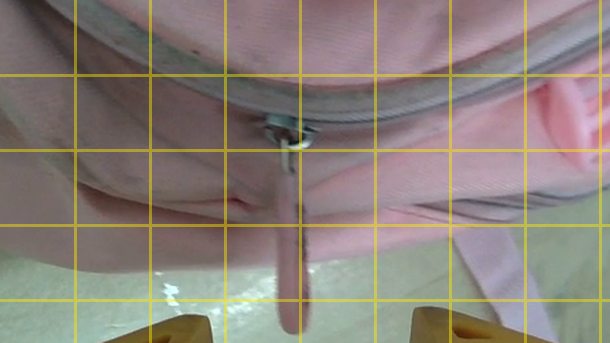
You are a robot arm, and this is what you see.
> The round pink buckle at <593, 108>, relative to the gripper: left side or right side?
Right
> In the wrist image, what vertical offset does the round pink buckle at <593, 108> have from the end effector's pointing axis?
Up by 0.6 in
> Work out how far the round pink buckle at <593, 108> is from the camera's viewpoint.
5.9 in
